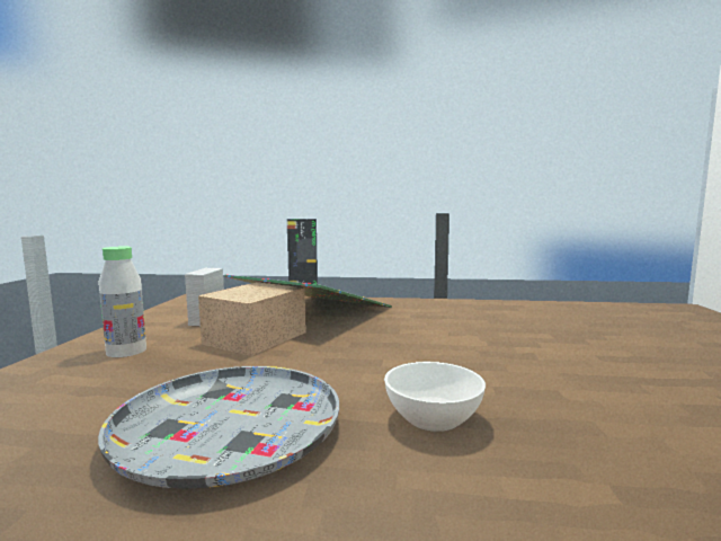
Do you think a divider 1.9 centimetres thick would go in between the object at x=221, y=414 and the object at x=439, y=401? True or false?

true

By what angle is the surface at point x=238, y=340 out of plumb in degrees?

0

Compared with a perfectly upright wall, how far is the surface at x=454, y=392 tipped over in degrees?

36

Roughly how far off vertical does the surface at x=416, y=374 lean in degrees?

19

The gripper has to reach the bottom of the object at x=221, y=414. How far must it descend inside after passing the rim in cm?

1.4

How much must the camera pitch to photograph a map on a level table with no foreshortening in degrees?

81

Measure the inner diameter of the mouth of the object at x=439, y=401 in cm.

7.7

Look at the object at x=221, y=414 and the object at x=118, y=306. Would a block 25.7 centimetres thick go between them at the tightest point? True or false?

false

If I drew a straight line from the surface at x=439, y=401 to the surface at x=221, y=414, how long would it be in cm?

18.2

